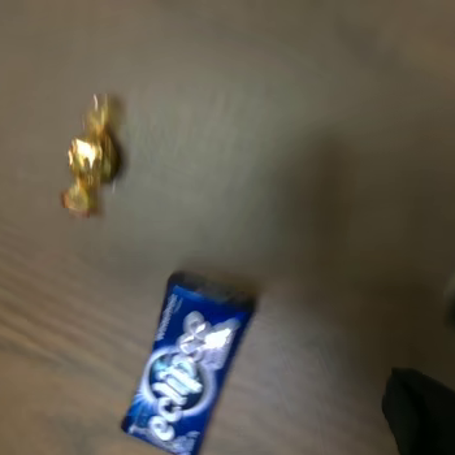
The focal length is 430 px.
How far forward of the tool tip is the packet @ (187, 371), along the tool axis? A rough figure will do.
6 cm.
